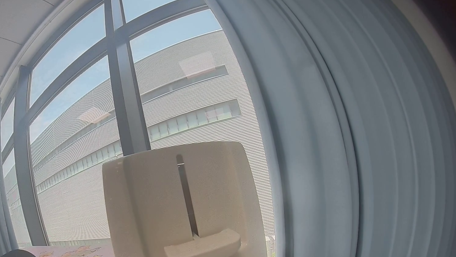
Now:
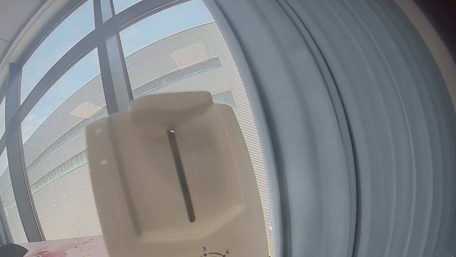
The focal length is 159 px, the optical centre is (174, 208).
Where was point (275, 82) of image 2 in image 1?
[283, 95]
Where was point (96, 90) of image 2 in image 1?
[104, 95]
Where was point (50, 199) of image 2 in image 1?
[55, 201]
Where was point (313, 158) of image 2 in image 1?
[318, 172]
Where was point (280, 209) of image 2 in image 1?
[284, 220]
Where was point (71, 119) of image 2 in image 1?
[78, 123]
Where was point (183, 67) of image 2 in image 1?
[190, 75]
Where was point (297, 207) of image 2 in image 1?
[300, 220]
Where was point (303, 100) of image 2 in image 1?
[310, 115]
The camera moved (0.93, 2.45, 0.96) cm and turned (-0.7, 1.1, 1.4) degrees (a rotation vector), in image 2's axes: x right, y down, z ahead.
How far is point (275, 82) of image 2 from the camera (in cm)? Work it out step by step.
Match in image 1: (283, 95)
Lens distortion: too large to triangulate
Estimated depth ≈ 33.5 cm
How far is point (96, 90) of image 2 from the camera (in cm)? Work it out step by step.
Match in image 1: (104, 95)
Lens distortion: too large to triangulate
Estimated depth ≈ 72.1 cm
